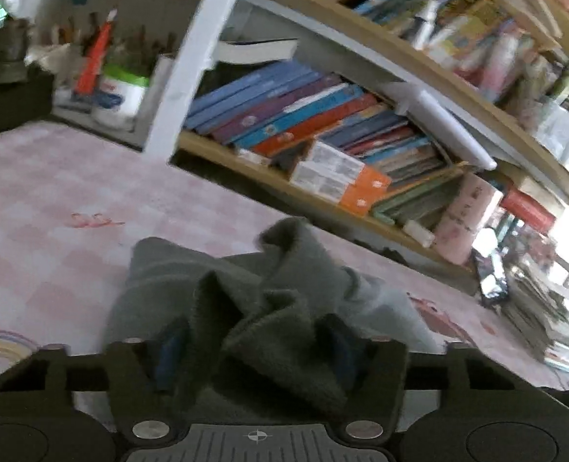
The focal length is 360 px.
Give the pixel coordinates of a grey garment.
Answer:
(272,289)

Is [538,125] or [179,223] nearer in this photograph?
[179,223]

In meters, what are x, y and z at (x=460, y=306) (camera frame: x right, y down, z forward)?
(0.307, 0.128, 0.568)

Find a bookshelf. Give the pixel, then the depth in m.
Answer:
[355,133], 0.609 m

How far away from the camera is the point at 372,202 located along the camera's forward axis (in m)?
0.599

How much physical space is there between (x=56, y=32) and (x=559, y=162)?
3.419ft

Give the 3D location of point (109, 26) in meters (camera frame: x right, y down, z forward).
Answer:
(-0.264, -0.319, 0.448)

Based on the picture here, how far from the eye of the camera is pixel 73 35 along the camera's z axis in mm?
568

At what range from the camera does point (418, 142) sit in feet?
2.022

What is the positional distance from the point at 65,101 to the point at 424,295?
0.686 m

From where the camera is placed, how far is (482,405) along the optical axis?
63 mm

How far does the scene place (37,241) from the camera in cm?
23.1

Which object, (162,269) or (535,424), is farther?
(162,269)

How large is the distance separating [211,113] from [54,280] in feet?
1.416

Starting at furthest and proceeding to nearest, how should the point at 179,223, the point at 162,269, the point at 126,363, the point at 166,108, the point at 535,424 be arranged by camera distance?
the point at 166,108
the point at 179,223
the point at 162,269
the point at 126,363
the point at 535,424

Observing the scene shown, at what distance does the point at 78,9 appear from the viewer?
635 mm

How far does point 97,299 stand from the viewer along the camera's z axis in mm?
218

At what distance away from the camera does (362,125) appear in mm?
606

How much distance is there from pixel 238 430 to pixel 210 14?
0.513m
